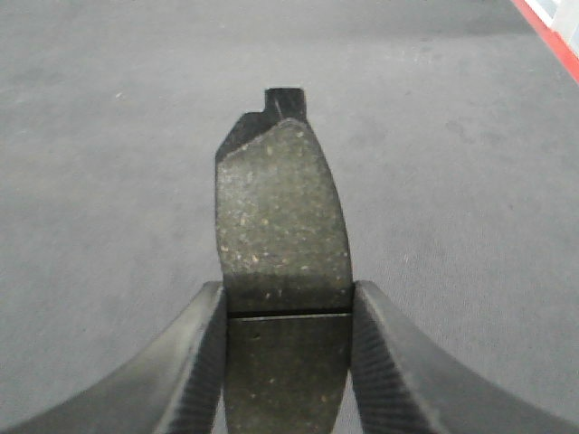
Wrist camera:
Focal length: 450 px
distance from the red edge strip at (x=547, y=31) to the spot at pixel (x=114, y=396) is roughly 85.0cm
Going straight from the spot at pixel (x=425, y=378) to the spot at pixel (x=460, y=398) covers 0.7cm.
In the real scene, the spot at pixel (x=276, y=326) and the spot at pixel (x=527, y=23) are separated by 80.9cm, point to point.
